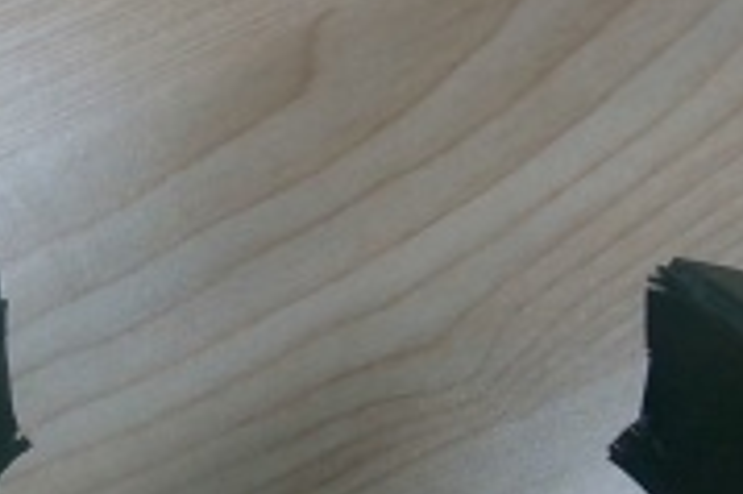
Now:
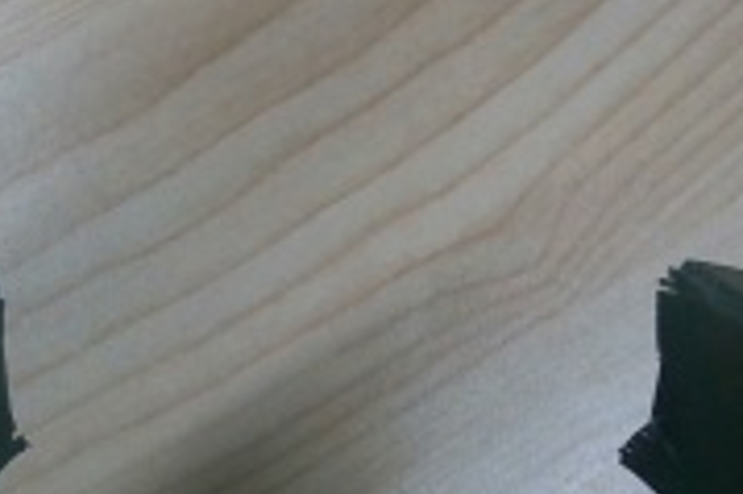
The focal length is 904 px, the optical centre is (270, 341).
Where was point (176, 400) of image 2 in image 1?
[114, 478]
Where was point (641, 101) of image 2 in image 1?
[594, 229]
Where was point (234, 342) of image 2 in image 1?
[173, 430]
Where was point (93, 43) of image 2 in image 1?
[79, 146]
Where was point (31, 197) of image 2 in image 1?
[8, 283]
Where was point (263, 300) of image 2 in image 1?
[204, 394]
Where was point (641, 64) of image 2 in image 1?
[599, 192]
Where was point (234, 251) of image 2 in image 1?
[183, 346]
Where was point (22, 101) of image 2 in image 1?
[11, 196]
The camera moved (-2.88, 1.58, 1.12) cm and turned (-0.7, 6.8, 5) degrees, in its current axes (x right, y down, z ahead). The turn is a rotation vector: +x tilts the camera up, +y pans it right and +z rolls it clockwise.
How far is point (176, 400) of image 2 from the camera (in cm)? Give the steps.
In image 1: (114, 478)
Lens distortion: small
Corrected for the turn = (114, 478) rotated by (0.7, -6.8, -5) degrees = (14, 488)
Parallax in x = 14 - 176 = -162 px
Pixels from centre = 14 - 270 = -256 px
Depth = (focal length · move right - pixels from centre · move ahead) / parallax = (904 · (-2.88) - (-256) · 1.12) / (-162) = (-2603.52 - (-286.72)) / (-162) = -2316.8 / (-162) = 14.3 cm
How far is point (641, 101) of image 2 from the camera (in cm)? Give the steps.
In image 1: (594, 229)
Lens distortion: small
Corrected for the turn = (594, 229) rotated by (0.7, -6.8, -5) degrees = (467, 199)
Parallax in x = 467 - 641 = -174 px
Pixels from centre = 467 - 270 = 197 px
Depth = (focal length · move right - pixels from centre · move ahead) / parallax = (904 · (-2.88) - 197 · 1.12) / (-174) = (-2603.52 - 220.64) / (-174) = -2824.16 / (-174) = 16.2 cm
